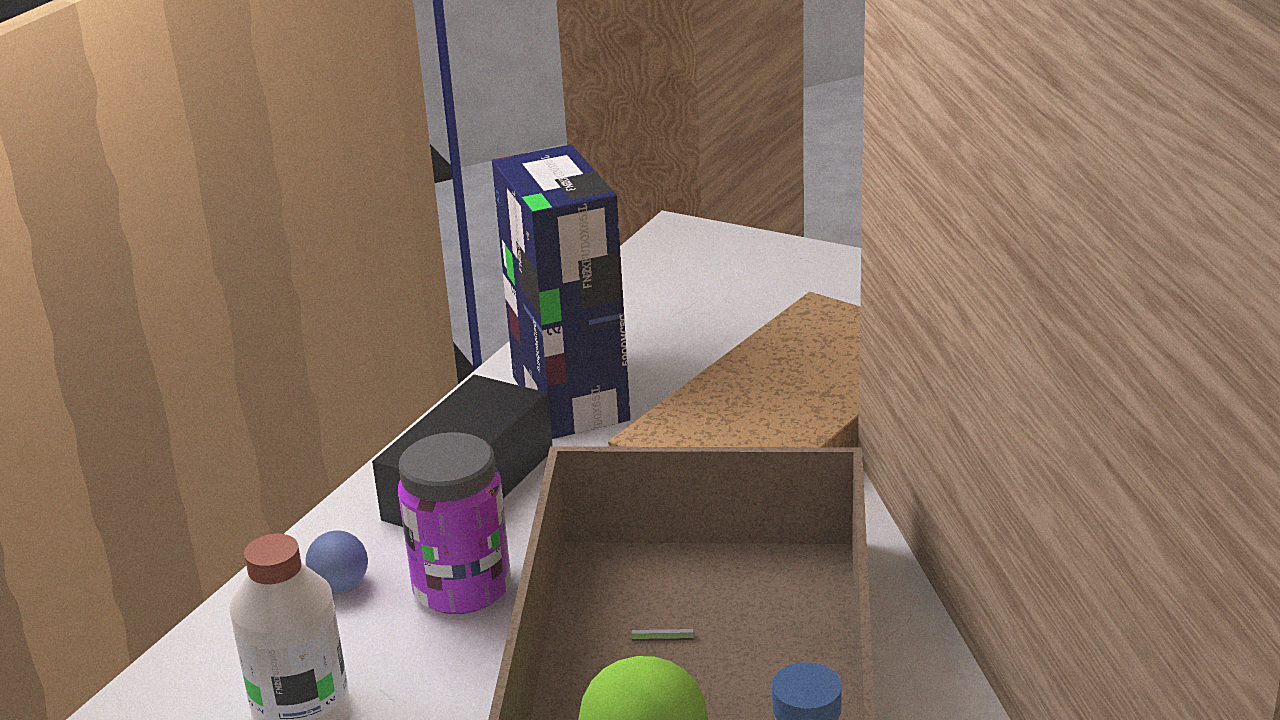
Give me the range from the camera to the jar at x=454, y=523.
Options: 1079 millimetres | 1995 millimetres
Answer: 1079 millimetres
Need depth of the bottle at x=288, y=636 from the camera.
Options: 4730 millimetres | 1663 millimetres | 986 millimetres | 2805 millimetres
Answer: 986 millimetres
Camera-to-spot at pixel x=547, y=646 range?
Options: 1084 millimetres | 660 millimetres | 244 millimetres | 401 millimetres
Answer: 1084 millimetres
